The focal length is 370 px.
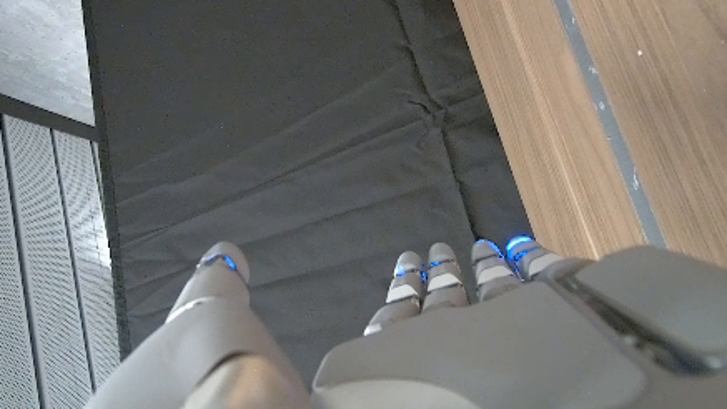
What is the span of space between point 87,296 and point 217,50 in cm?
124.1

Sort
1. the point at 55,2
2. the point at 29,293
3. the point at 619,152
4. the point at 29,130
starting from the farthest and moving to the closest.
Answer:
the point at 29,130 → the point at 29,293 → the point at 55,2 → the point at 619,152

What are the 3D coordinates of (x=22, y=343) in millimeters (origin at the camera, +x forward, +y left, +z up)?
(1177, 1173, -439)

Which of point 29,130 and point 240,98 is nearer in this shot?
point 240,98

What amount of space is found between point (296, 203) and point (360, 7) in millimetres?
365

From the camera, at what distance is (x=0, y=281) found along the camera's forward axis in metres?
1.172

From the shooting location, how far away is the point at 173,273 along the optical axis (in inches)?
30.80

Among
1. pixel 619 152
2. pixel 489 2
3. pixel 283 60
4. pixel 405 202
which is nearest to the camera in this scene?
pixel 619 152

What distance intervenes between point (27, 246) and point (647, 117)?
1.781m

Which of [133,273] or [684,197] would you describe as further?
[133,273]

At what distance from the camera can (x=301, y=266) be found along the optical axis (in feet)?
2.374

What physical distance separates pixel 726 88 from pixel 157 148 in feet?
3.045

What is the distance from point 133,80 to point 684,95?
1033 millimetres

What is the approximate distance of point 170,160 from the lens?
0.821 meters

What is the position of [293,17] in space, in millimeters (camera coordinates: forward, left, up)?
(759, 146, 353)

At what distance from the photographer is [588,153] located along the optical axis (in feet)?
0.984

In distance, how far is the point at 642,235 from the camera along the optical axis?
260 millimetres

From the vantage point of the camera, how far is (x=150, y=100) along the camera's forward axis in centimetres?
86.1

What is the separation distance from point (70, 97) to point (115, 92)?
0.861 m

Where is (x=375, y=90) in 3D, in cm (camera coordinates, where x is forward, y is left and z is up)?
(68.8, -1.9, 19.2)

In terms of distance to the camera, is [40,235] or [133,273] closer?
[133,273]

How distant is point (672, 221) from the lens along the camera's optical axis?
0.226 meters

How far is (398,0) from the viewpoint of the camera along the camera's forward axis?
68.6 cm
